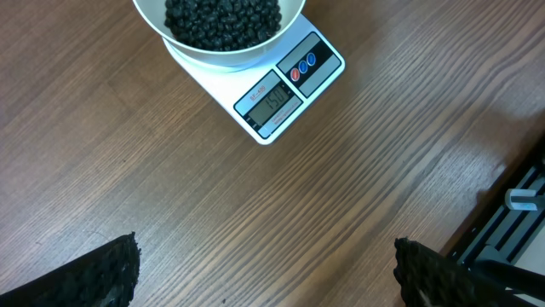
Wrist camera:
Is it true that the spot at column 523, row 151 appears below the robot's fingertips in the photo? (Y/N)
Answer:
N.
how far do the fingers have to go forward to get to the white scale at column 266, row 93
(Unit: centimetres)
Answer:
25.5 centimetres.
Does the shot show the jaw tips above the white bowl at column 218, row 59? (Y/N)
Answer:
N.
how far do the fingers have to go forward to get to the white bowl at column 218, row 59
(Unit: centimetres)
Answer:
20.5 centimetres.
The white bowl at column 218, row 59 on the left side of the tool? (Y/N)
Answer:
Y.
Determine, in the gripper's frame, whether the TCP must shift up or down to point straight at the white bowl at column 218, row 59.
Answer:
Up.
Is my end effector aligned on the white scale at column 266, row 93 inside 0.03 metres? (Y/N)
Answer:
Y.
